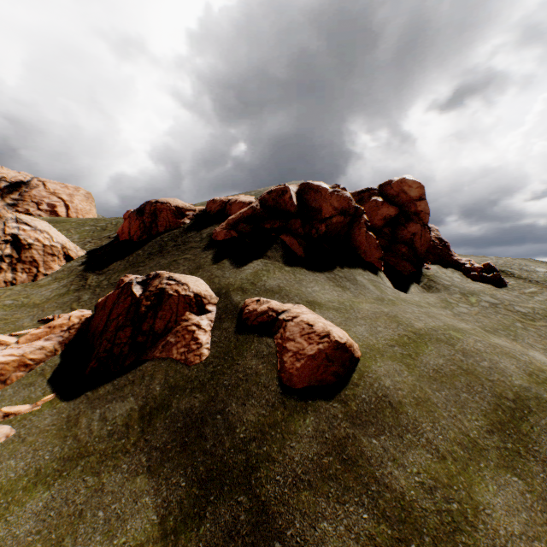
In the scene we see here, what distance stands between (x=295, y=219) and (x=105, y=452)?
560 inches

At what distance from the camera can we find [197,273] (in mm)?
14789

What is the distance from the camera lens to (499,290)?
21.6 metres

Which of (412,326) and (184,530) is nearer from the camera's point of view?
(184,530)

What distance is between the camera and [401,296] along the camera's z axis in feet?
53.9

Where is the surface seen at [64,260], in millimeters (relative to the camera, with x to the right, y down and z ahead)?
(-16344, -1036, 21391)

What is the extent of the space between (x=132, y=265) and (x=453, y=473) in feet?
63.8

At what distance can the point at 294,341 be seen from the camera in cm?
933

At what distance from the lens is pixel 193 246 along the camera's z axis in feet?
59.5

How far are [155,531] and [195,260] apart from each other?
1230 centimetres

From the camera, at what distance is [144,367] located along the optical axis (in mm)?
10102

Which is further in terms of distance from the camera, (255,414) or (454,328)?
(454,328)

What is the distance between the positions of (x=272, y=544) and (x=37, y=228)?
80.1 feet

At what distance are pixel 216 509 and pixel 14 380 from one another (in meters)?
9.60

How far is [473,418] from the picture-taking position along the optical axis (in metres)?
8.02

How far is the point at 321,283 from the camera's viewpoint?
1414cm

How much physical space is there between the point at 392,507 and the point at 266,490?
2.73 m

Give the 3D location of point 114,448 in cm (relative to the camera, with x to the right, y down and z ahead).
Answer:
(-449, 496, 775)

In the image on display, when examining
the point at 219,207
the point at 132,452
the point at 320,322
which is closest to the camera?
the point at 132,452

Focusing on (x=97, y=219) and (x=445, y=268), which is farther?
(x=97, y=219)

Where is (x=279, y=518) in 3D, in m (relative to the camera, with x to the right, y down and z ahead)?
(0.12, 5.13, 5.73)

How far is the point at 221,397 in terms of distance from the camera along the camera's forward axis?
8.37m

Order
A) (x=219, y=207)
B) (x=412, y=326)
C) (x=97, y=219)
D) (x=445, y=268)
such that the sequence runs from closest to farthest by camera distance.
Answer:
1. (x=412, y=326)
2. (x=219, y=207)
3. (x=445, y=268)
4. (x=97, y=219)
